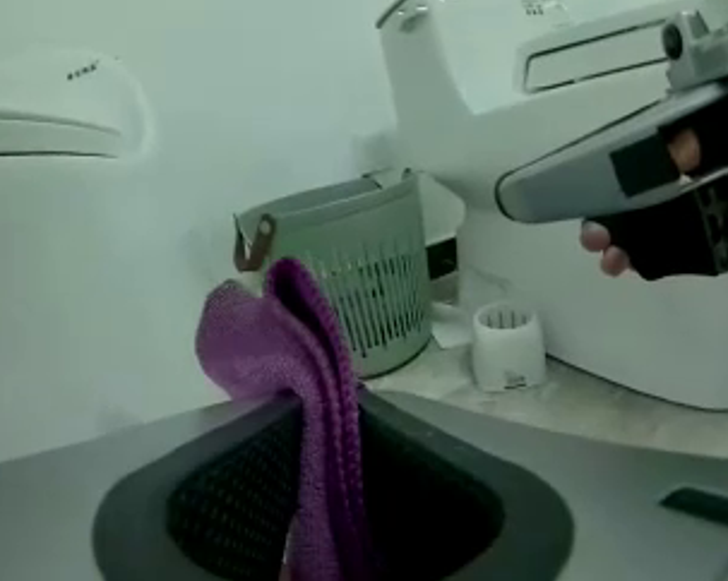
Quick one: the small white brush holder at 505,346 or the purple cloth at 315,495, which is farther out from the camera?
I'd go with the small white brush holder.
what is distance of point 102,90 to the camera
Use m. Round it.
The camera is 0.34 m from point 102,90.
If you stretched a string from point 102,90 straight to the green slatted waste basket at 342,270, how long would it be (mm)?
The distance is about 427 mm.
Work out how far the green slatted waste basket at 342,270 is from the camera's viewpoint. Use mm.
Approximately 565 mm.
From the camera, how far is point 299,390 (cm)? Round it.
I'd estimate 10 cm.
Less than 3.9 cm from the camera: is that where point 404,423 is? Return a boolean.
False
